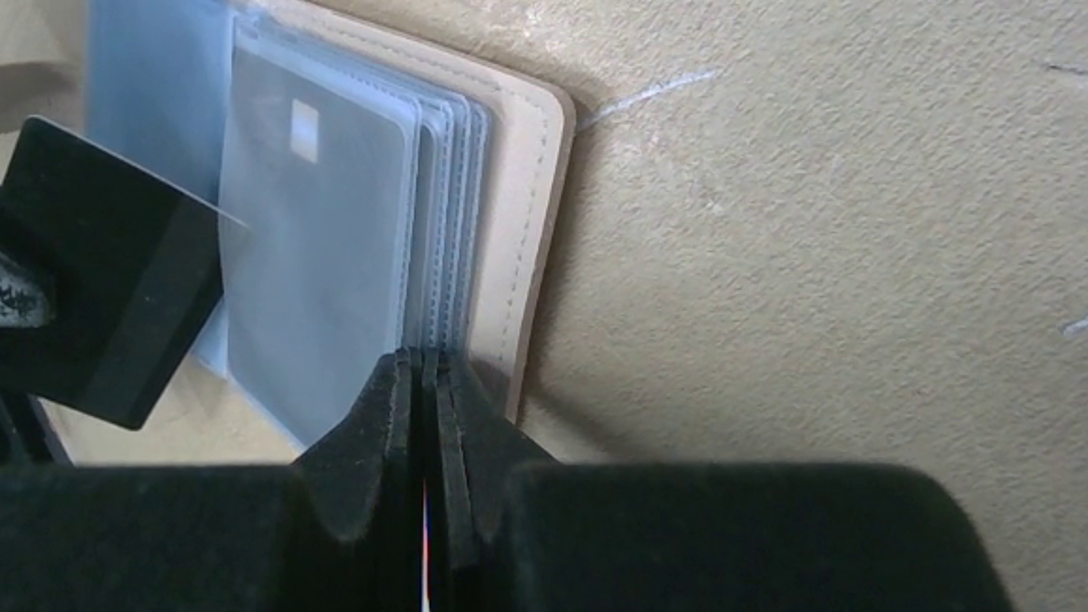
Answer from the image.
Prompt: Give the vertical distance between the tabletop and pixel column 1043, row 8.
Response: about 0.0 cm

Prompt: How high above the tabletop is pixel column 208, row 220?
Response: about 1.6 cm

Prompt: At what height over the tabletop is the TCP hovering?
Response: about 1.7 cm

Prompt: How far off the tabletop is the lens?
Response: about 11.4 cm

